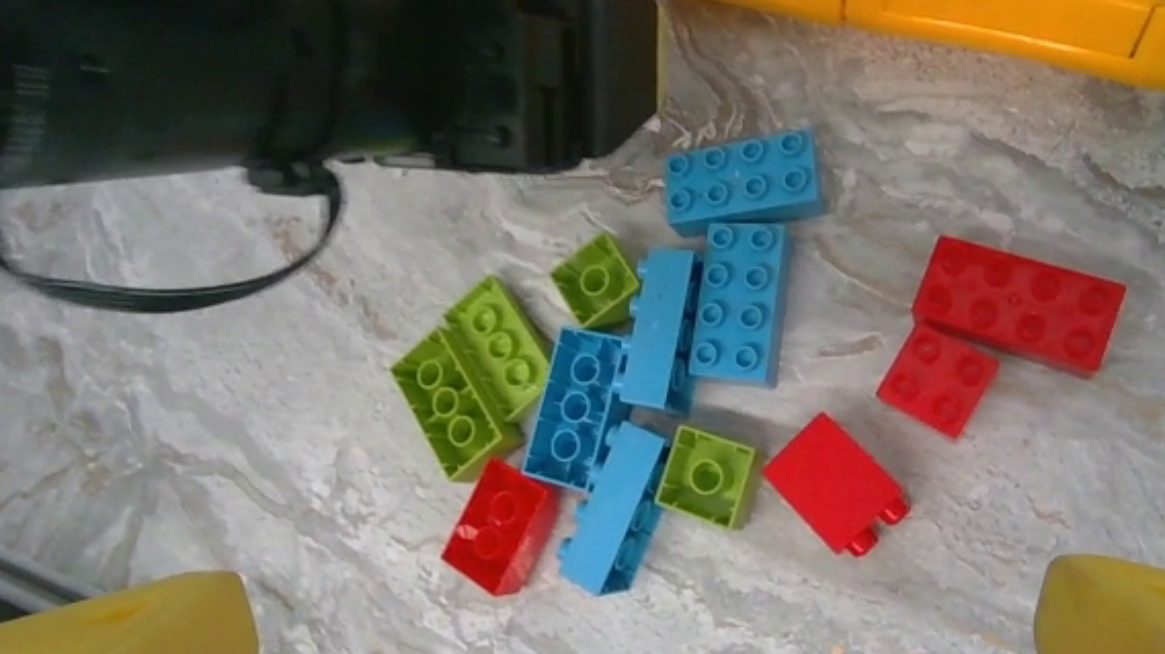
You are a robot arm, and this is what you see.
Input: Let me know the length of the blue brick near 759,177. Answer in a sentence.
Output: The maximum extent of the blue brick near 759,177 is roughly 6.3 cm.
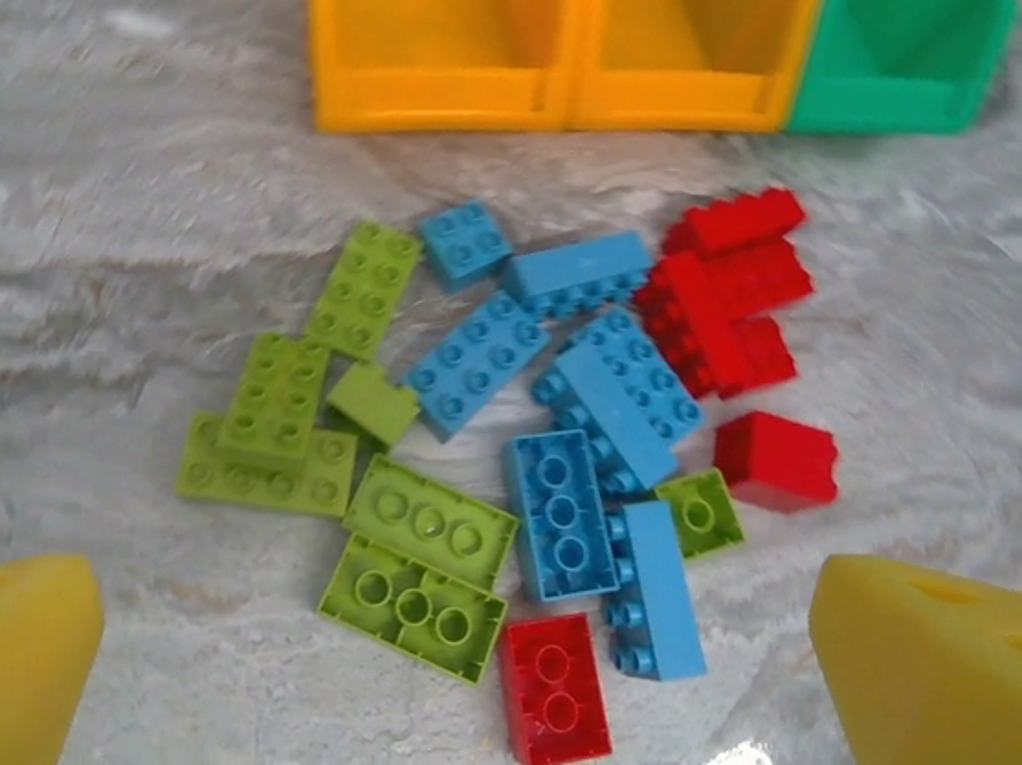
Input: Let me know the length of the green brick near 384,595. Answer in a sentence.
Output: The maximum extent of the green brick near 384,595 is roughly 6.4 cm.
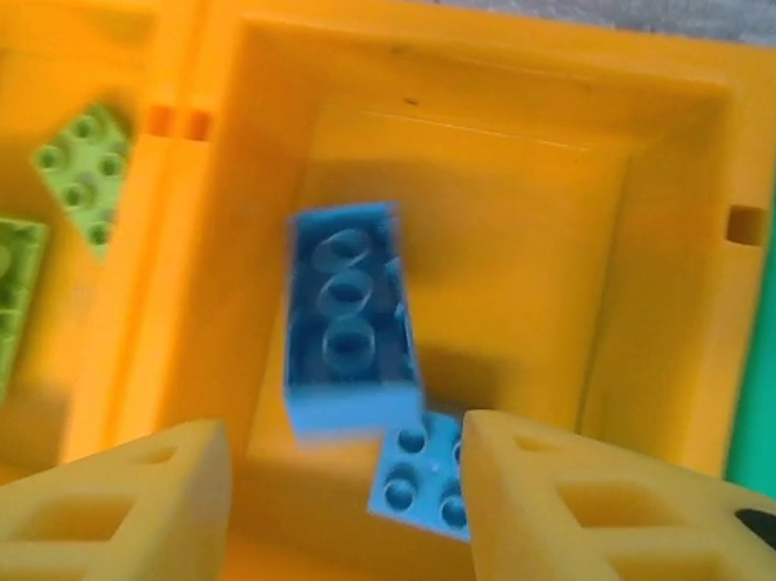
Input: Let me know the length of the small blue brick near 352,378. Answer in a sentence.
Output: The maximum extent of the small blue brick near 352,378 is roughly 5.7 cm.
